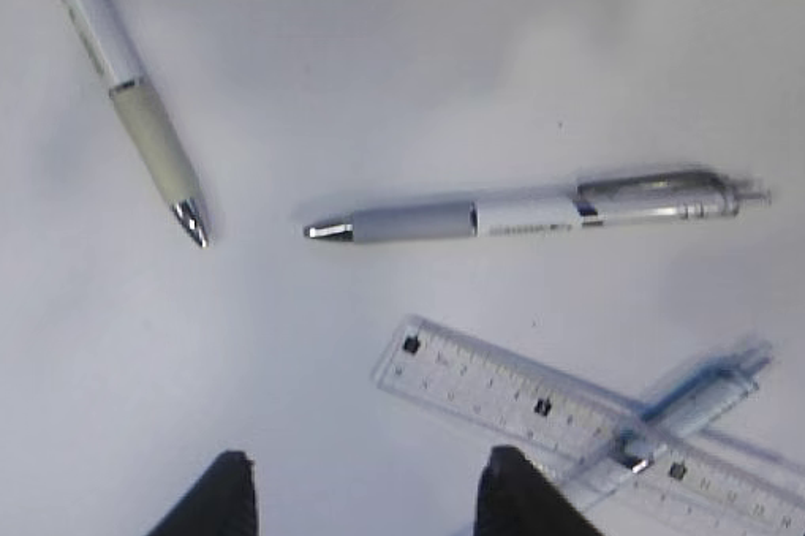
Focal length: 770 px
In the camera image, which way does the gripper travel when it goes straight from the blue pen at (x=691, y=394) over to the ruler at (x=525, y=403): left or right?
Answer: Left.
Which side of the frame should the arm head for if it wants to avoid the blue pen at (x=691, y=394): right or left?
Answer: Left.
